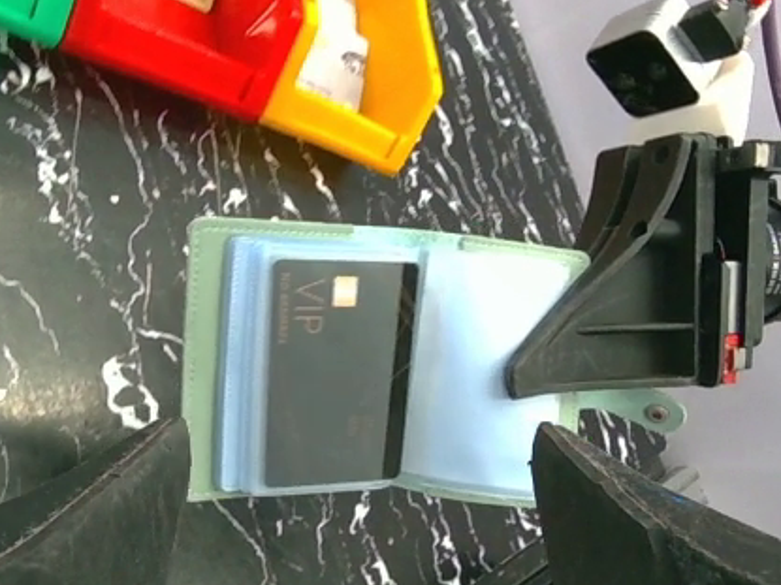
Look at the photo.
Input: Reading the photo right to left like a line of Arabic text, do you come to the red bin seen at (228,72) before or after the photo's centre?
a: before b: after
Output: b
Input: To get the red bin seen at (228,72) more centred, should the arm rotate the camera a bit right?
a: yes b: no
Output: b
